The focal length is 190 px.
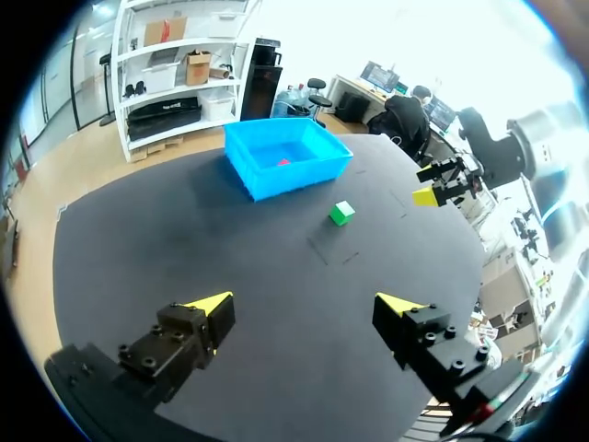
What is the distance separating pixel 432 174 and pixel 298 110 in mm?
1997

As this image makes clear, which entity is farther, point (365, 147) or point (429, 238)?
point (365, 147)

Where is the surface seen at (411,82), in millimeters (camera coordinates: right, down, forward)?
(1693, -2227, 2044)

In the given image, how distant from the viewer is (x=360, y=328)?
244 mm

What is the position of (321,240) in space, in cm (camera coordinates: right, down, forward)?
(3.0, 2.5, 31.7)

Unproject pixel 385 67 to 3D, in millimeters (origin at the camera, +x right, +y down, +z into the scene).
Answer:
(1182, -2276, 1913)

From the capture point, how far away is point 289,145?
1.489 ft

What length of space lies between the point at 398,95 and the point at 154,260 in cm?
218.3

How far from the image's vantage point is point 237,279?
0.789 ft

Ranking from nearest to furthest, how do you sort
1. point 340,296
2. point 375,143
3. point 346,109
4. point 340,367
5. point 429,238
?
1. point 340,367
2. point 340,296
3. point 429,238
4. point 375,143
5. point 346,109

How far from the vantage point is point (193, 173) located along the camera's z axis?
12.74 inches

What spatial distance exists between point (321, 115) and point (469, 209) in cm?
253.8

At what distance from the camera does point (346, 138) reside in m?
0.599

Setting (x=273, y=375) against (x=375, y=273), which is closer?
(x=273, y=375)

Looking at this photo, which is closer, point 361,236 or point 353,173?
point 361,236

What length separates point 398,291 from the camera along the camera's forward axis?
0.300 m

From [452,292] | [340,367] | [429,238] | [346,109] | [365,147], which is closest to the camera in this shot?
[340,367]

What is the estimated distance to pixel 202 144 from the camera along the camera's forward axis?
1450 millimetres

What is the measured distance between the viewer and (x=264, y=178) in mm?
288

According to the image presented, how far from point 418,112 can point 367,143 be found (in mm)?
1386

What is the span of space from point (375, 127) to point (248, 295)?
6.516 ft

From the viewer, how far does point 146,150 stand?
1171 millimetres

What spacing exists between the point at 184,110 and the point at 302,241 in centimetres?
173.4
